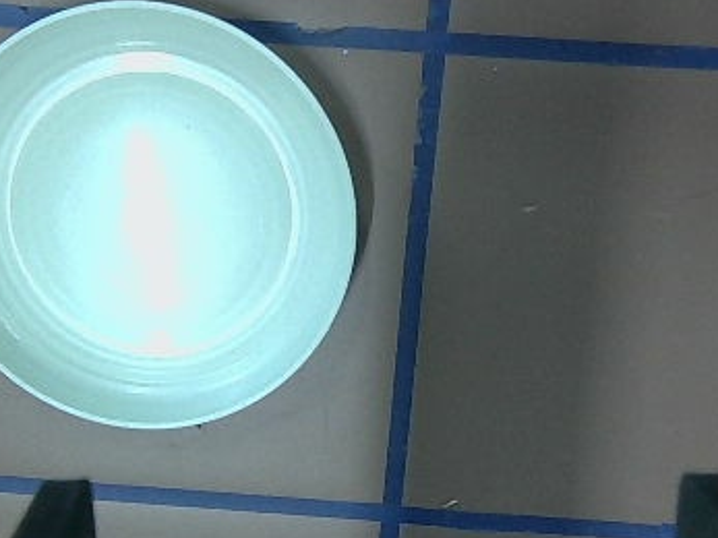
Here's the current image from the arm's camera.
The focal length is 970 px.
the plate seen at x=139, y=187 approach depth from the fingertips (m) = 0.298
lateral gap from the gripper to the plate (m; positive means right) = -0.099
